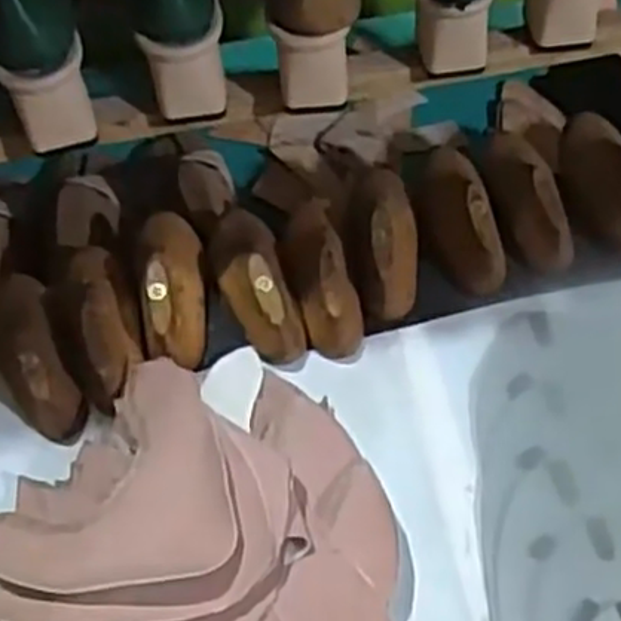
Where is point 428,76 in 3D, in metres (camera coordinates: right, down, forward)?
(0.086, -0.169, 0.683)

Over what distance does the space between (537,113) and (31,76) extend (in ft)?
1.751

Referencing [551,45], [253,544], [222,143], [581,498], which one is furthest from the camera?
[222,143]

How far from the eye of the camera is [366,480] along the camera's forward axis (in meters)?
0.587

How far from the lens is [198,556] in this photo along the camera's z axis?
53.8 centimetres

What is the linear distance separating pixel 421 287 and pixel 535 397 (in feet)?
0.405

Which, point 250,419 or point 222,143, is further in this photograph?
point 222,143

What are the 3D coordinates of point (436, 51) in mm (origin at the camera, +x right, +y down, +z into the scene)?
(88, -182, 664)

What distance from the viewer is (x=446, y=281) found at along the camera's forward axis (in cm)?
71.1

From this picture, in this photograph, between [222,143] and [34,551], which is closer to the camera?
[34,551]

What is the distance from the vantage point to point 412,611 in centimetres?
58.4

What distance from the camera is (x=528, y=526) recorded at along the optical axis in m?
0.605

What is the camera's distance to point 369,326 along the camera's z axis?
0.693 m

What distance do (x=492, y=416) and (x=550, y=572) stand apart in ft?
0.372

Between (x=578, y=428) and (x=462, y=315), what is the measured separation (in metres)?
0.122

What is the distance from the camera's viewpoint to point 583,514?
603mm

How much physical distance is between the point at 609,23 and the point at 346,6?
0.737 ft

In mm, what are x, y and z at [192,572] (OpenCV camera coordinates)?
(-66, 147, 536)

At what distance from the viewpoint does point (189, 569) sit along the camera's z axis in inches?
21.14

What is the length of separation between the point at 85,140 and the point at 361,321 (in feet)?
0.751

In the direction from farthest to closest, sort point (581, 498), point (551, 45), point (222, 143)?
point (222, 143), point (551, 45), point (581, 498)

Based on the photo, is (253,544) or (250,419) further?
(250,419)

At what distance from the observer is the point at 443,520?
2.007 feet
